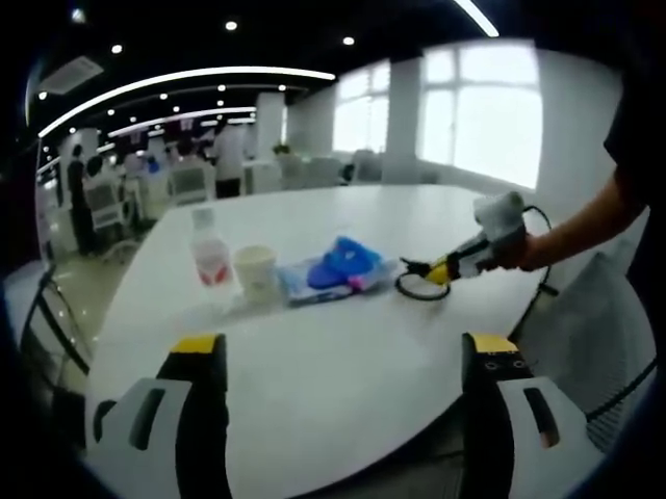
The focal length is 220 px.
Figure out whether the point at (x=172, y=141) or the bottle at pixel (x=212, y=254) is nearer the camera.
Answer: The bottle at pixel (x=212, y=254).
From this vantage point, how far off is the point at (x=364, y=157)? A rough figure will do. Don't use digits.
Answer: One hundred four inches.
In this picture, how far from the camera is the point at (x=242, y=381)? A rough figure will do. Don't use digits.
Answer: Eight inches.
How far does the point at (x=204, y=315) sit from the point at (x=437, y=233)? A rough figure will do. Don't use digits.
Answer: Twenty-eight inches.
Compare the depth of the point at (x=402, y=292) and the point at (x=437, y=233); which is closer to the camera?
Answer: The point at (x=402, y=292).
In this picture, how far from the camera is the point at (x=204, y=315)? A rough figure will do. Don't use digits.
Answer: Twelve inches.
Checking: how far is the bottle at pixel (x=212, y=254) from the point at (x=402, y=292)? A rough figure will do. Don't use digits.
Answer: Thirteen inches.
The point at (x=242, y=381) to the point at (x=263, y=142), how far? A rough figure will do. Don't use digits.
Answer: Two hundred thirty-four inches.
